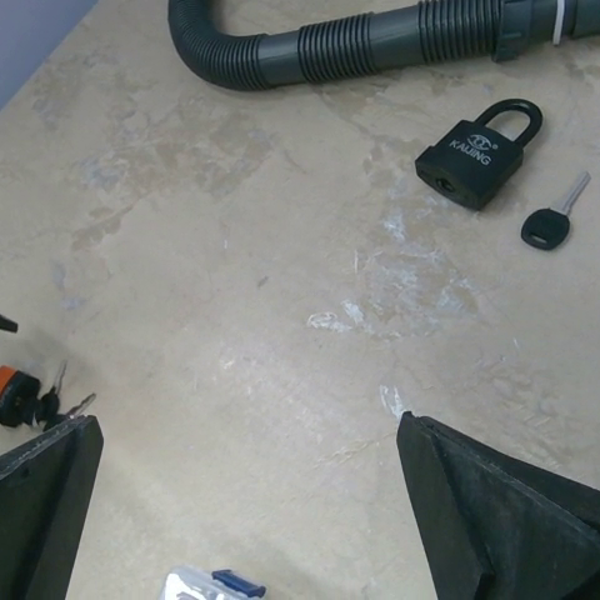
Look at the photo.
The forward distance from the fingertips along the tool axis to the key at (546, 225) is 8.3 in.
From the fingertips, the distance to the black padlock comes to 11.7 in.
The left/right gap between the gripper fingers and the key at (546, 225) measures 7.7 in to the right.
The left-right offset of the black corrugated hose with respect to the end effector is 5.7 in to the right.
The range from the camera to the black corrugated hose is 15.9 in.
